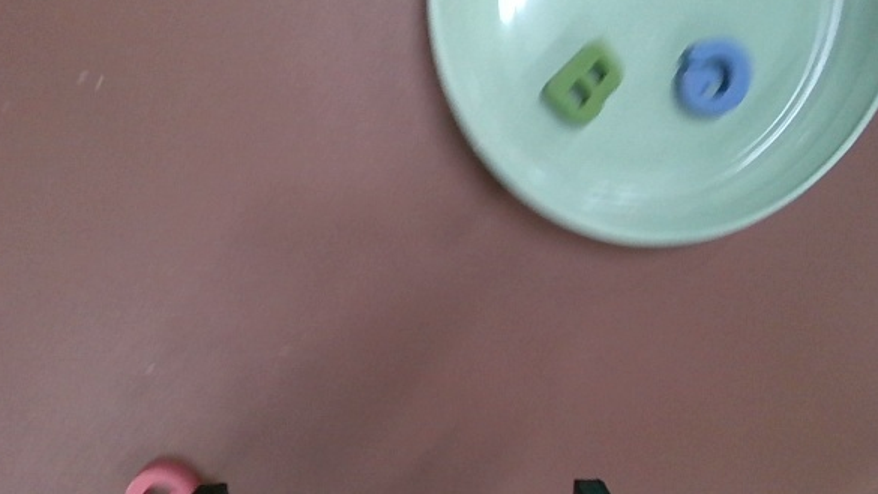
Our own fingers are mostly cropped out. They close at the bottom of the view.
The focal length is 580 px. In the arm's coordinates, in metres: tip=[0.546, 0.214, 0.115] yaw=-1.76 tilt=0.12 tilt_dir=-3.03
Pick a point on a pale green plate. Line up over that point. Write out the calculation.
Pale green plate: pixel (632, 204)
Going straight down, the gripper lands at: (405, 347)
Gap right in the image ≈ 0.102 m
Gap up in the image ≈ 0.068 m
Image right, in the arm's axes = (cos(yaw), sin(yaw)) = (cos(-1.76), sin(-1.76)) = (-0.188, -0.982)
Image up, in the arm's axes = (-sin(yaw), cos(yaw)) = (0.982, -0.188)
Move = gap right × image right + gap up × image up = 0.102 × (-0.188, -0.982) + 0.068 × (0.982, -0.188) = (0.048, -0.113) m
New position = tip + move = (0.546, 0.214) + (0.048, -0.113) = (0.594, 0.101) m
Distance to move = √(0.048² + (-0.113)²) = 0.123 m
Lined up before the move (within 0.02 m)? 0.123 ≥ 0.02, so no
